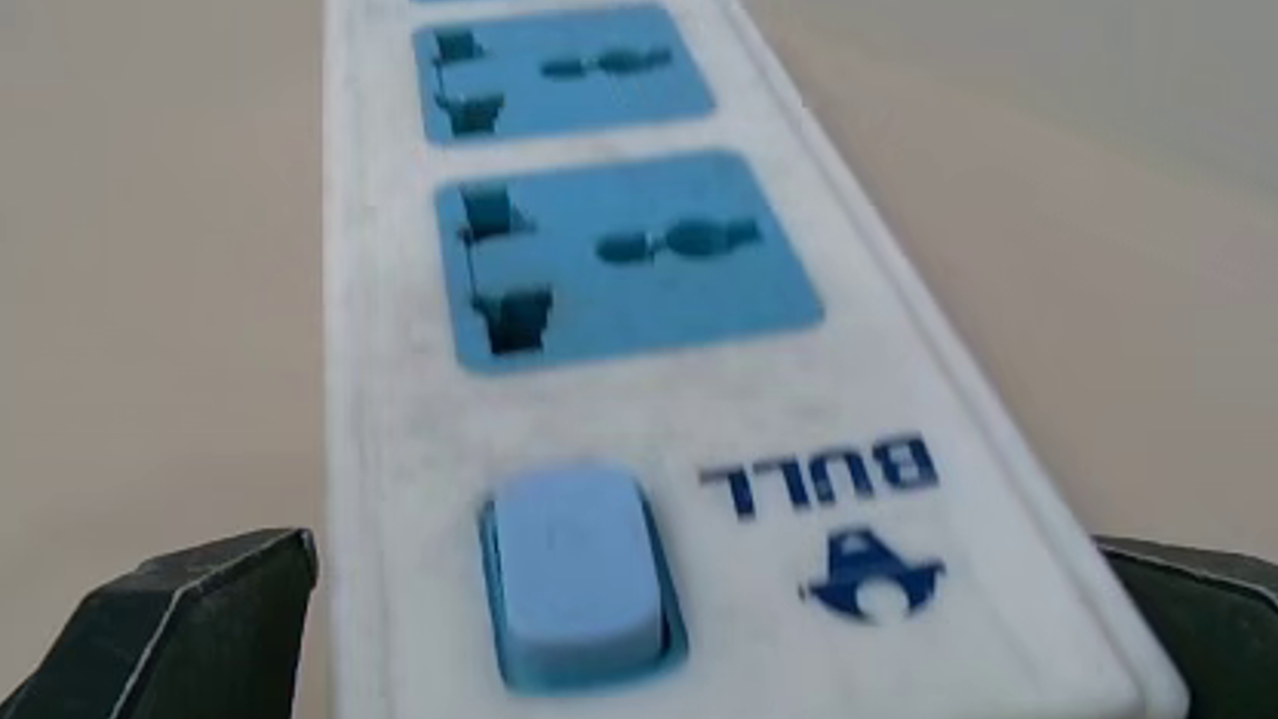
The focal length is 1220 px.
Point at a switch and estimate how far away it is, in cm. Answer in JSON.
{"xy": [566, 530], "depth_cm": 8.2}
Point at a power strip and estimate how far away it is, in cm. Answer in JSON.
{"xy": [738, 659], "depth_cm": 7.8}
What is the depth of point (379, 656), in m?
0.079
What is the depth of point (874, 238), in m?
0.118
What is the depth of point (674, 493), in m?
0.093
